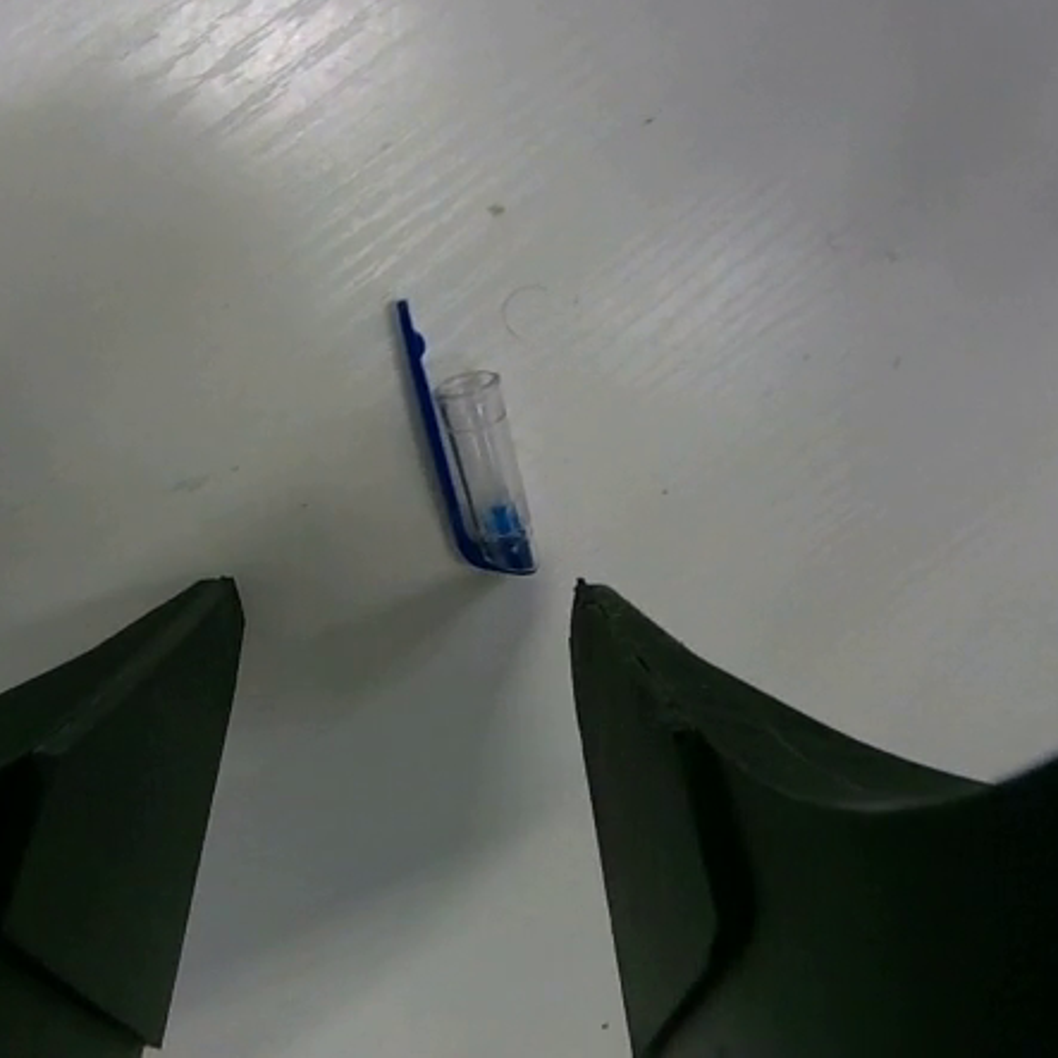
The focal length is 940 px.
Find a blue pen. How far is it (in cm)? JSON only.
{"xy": [481, 486], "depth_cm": 15.7}
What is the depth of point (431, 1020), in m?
0.191
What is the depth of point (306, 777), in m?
0.165
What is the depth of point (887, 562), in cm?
19.0
